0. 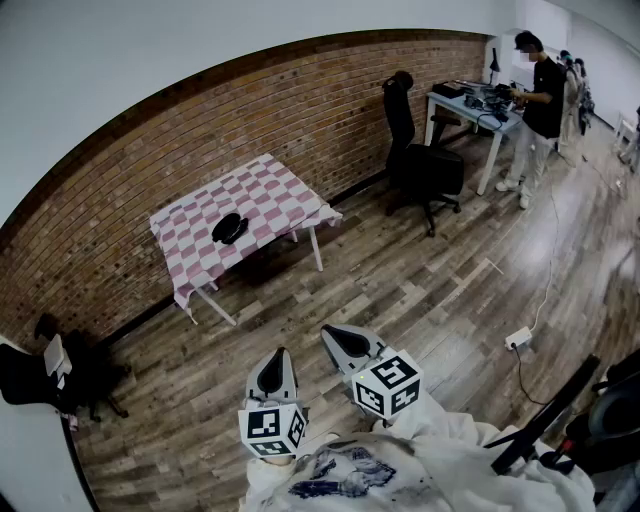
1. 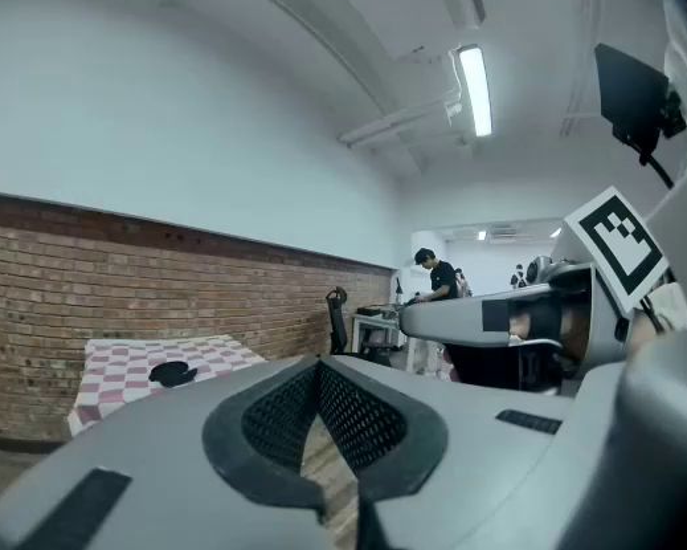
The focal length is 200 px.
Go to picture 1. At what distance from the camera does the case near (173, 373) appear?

The depth is 0.58 m.

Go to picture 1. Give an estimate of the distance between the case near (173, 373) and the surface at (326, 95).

Around 2.64 m.

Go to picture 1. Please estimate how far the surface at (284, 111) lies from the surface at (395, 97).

That's roughly 1.27 m.

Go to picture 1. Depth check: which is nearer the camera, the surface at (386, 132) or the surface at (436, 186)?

The surface at (386, 132) is nearer.

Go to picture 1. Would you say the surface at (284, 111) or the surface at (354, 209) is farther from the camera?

The surface at (354, 209) lies farther out.

